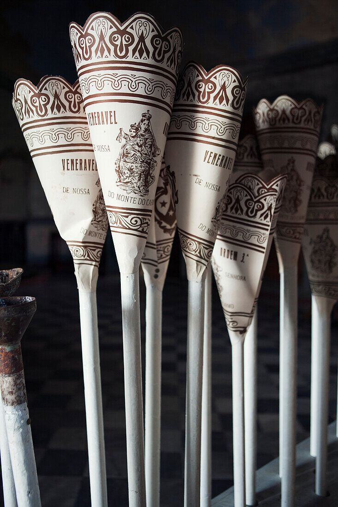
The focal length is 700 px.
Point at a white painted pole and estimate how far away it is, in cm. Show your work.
Position in the image: (281, 368)
Endpoints: (281, 271), (281, 476)
Size in the image = 476 − 271 = 205 px
Real size ≈ 37.5 cm
Distance from the camera = focal length × real size / size in the image = 700 × 37.5 / 205 = 128.0 cm
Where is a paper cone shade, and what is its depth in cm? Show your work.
Position in the image: (128, 115)
Endpoints: (124, 22), (132, 272)
Size in the image = √((132 − 124)² + (272 − 22)²) = 250 px
Real size ≈ 32.3 cm
Distance from the camera = focal length × real size / size in the image = 700 × 32.3 / 250 = 90.4 cm
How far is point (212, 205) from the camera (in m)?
0.978
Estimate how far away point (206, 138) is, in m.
0.957
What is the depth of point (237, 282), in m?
1.102
